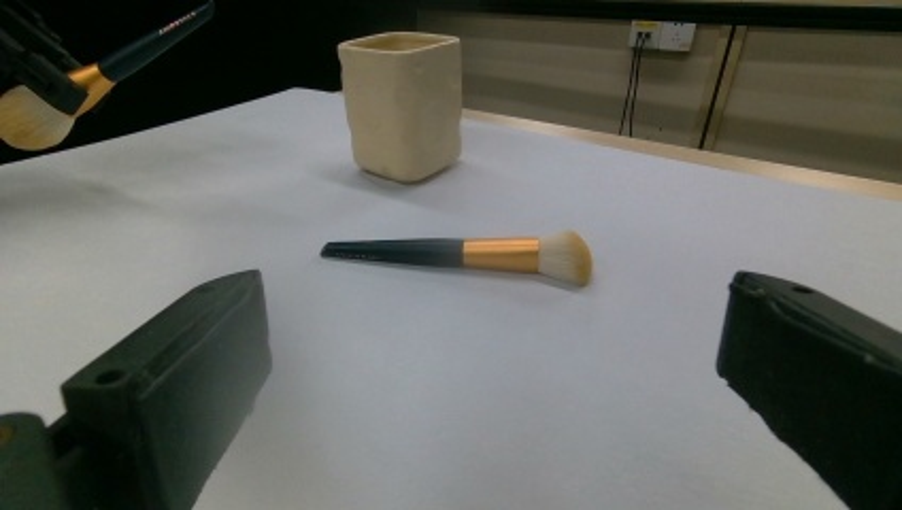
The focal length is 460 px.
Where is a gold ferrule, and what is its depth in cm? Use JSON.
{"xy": [490, 253], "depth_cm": 28.3}
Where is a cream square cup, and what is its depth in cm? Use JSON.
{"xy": [403, 88], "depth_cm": 34.9}
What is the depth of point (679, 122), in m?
1.41
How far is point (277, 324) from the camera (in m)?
0.26
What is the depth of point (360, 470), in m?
0.18
